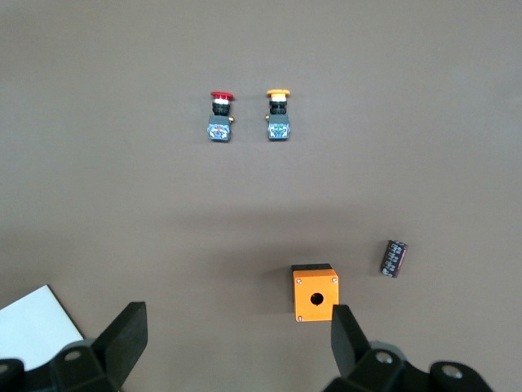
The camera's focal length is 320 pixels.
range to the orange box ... 52 cm
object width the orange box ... 7 cm
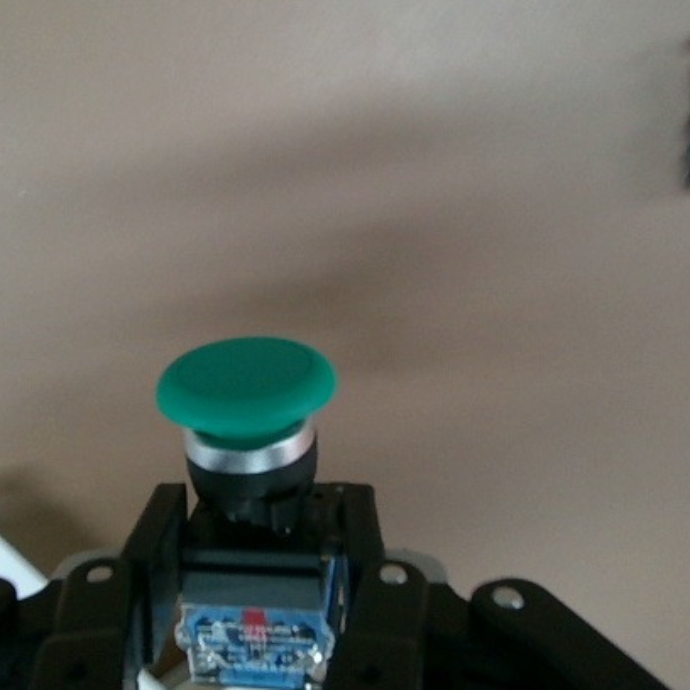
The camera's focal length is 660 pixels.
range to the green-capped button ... 14 cm
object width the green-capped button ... 4 cm
